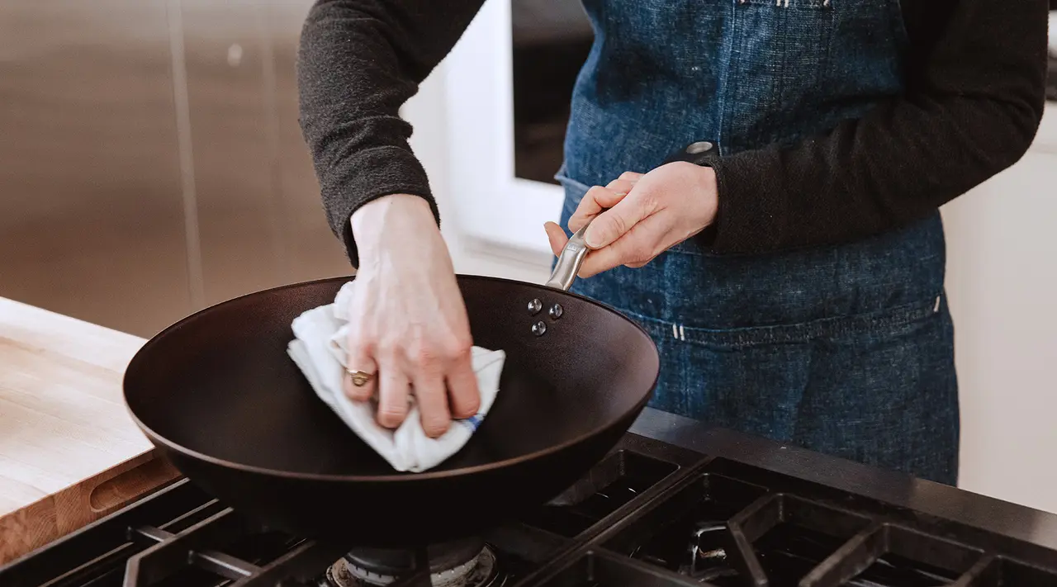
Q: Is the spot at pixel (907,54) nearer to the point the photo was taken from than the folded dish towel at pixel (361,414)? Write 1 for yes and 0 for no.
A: 0
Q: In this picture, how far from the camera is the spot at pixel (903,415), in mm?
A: About 1469 millimetres
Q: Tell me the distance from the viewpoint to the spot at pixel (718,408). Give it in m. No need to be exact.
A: About 1.47 metres
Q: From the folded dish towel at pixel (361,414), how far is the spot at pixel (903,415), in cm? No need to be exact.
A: About 57 centimetres
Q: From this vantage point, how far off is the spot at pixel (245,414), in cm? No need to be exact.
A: About 113 centimetres
